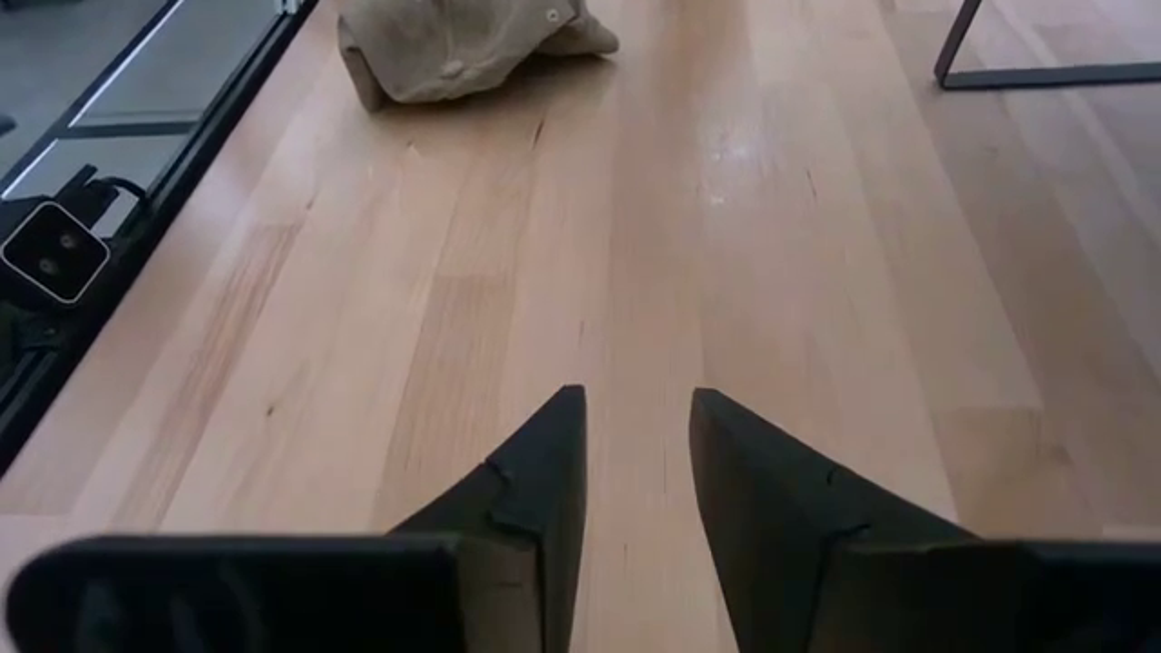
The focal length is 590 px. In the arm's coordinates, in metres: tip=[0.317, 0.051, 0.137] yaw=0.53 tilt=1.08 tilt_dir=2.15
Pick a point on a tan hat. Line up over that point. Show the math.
Tan hat: pixel (432, 51)
Going straight down, the gripper lands at: (640, 619)
Error right in the image ≈ -0.117 m
Error up in the image ≈ 0.333 m
Image right, in the arm's axes = (cos(yaw), sin(yaw)) = (cos(0.53), sin(0.53)) = (0.863, 0.506)
Image up, in the arm's axes = (-sin(yaw), cos(yaw)) = (-0.506, 0.863)
Move = error right × image right + error up × image up = -0.117 × (0.863, 0.506) + 0.333 × (-0.506, 0.863) = (-0.269, 0.228) m
Target = tip + move = (0.317, 0.051) + (-0.269, 0.228) = (0.048, 0.279) m
Distance to move = √((-0.269)² + 0.228²) = 0.353 m
Lined up already (within 0.02 m)? 0.353 ≥ 0.02, so no
